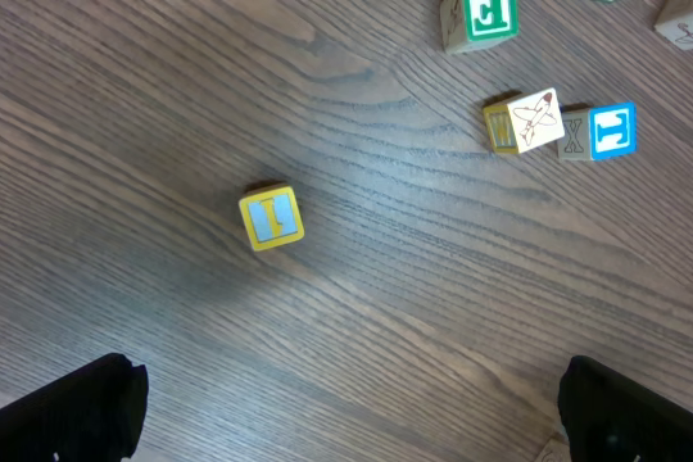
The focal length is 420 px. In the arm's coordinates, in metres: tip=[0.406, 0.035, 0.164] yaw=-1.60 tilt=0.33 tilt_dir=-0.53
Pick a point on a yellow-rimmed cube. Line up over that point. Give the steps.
Yellow-rimmed cube: at (268, 209)
Where the gripper would land: (292, 241)
Offset right in the picture ≈ -0.014 m
Offset up in the picture ≈ 0.025 m
Picture right, in the arm's axes = (cos(yaw), sin(yaw)) = (cos(-1.60), sin(-1.60)) = (-0.029, -1.000)
Picture up, in the arm's axes = (-sin(yaw), cos(yaw)) = (1.000, -0.029)
Move = offset right × picture right + offset up × picture up = -0.014 × (-0.029, -1.000) + 0.025 × (1.000, -0.029) = (0.025, 0.013) m
New position = tip + move = (0.406, 0.035) + (0.025, 0.013) = (0.431, 0.048) m
Distance to move = √(0.025² + 0.013²) = 0.028 m
Already lined up (within 0.02 m)? 0.028 ≥ 0.02, so no
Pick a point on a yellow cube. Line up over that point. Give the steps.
Yellow cube: at (522, 121)
Where the gripper would land: (292, 241)
Offset right in the picture ≈ 0.130 m
Offset up in the picture ≈ 0.074 m
Picture right, in the arm's axes = (cos(yaw), sin(yaw)) = (cos(-1.60), sin(-1.60)) = (-0.029, -1.000)
Picture up, in the arm's axes = (-sin(yaw), cos(yaw)) = (1.000, -0.029)
Move = offset right × picture right + offset up × picture up = 0.130 × (-0.029, -1.000) + 0.074 × (1.000, -0.029) = (0.070, -0.132) m
New position = tip + move = (0.406, 0.035) + (0.070, -0.132) = (0.476, -0.097) m
Distance to move = √(0.070² + (-0.132)²) = 0.149 m
Already lined up (within 0.02 m)? 0.149 ≥ 0.02, so no
